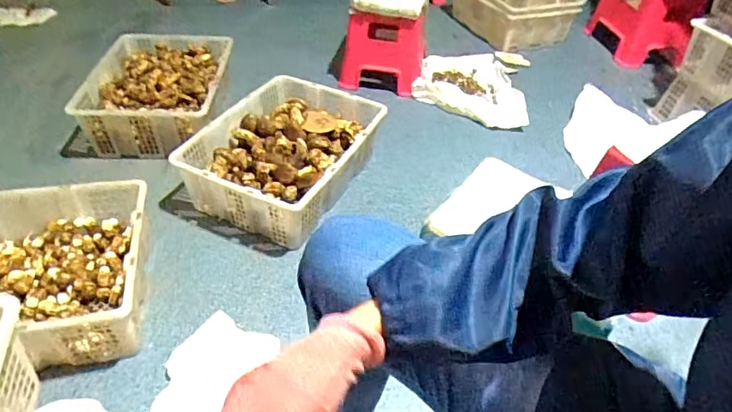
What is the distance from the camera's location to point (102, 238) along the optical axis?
101.9 cm

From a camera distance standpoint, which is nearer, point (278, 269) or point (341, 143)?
point (278, 269)

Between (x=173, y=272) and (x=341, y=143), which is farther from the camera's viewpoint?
(x=341, y=143)

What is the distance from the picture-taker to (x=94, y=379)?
2.820 ft

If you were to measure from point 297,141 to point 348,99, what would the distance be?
17.9cm

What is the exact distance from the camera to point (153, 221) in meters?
1.090

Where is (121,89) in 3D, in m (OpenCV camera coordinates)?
(-0.663, -0.316, 1.329)

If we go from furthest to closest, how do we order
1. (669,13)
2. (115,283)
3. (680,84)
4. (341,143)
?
(669,13)
(680,84)
(341,143)
(115,283)

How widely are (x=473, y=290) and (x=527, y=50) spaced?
5.430 feet

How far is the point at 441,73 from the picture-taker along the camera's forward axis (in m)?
1.629

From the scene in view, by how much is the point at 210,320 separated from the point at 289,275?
0.184 m

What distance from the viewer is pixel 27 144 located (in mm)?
1256

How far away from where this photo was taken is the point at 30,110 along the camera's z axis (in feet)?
4.255

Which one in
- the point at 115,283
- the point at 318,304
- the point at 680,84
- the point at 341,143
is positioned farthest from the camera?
the point at 680,84

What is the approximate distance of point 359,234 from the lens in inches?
18.58

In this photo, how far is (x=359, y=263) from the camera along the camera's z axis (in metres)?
0.452

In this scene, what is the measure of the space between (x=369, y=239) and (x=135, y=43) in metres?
1.306

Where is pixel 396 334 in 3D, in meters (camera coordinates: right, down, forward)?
(0.022, 0.093, 0.355)

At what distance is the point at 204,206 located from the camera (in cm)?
116.4

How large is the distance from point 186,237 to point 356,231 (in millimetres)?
739

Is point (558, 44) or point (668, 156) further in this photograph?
point (558, 44)

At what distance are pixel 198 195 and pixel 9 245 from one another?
38.0 cm

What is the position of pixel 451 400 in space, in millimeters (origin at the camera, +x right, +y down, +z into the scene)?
(79, 179, 451)
